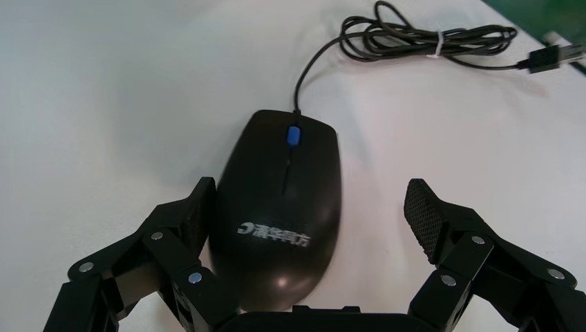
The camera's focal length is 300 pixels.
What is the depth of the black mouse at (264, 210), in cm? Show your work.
Physical size ≈ 6.0 cm
Opposite edges: (216, 202), (338, 223)
Size in the image = sqrt((338 - 216)^2 + (223 - 202)^2) = 124 px
Depth = focal length * physical size / size in the image = 300 * 6.0 / 124 = 14.5 cm
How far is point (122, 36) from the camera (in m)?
0.208
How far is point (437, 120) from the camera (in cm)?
23.3
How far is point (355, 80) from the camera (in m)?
0.234
